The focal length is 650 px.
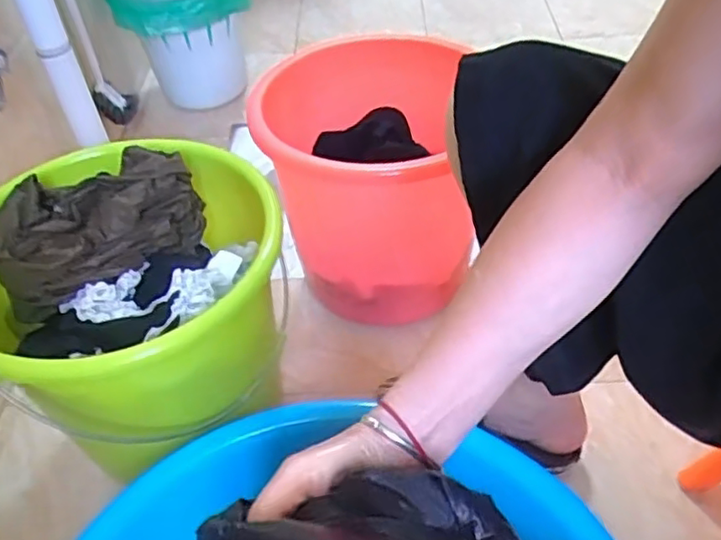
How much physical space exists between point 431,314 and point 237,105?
2.214 ft

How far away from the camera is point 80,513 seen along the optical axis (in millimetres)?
743

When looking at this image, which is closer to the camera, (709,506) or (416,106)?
(709,506)

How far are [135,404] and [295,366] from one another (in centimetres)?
31.3

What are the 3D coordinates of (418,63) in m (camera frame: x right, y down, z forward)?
(0.080, -0.287, 0.898)

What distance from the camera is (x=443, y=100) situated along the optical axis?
3.167ft

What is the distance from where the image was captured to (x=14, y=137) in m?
0.932

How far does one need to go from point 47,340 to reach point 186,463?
0.549 feet

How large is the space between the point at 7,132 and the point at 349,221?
529mm

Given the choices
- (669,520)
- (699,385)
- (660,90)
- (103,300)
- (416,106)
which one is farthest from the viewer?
(416,106)

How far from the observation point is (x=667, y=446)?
74.9 centimetres

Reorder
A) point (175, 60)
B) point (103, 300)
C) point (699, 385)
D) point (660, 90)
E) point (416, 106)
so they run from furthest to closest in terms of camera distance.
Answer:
1. point (175, 60)
2. point (416, 106)
3. point (103, 300)
4. point (699, 385)
5. point (660, 90)

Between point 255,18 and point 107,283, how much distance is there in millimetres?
897

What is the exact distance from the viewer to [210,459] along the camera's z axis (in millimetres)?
614

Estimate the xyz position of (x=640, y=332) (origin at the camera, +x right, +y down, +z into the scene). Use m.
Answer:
(0.224, 0.050, 0.516)

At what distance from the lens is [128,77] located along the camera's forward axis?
138.7cm

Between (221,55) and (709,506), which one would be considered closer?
(709,506)

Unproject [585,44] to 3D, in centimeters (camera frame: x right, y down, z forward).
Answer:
(50.9, -51.2, 146.1)

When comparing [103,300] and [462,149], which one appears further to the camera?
[103,300]

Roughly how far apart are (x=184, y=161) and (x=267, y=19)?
2.699 ft

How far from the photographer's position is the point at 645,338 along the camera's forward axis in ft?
1.688

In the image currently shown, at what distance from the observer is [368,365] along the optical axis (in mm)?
862

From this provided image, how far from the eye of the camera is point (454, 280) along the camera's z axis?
2.920 ft
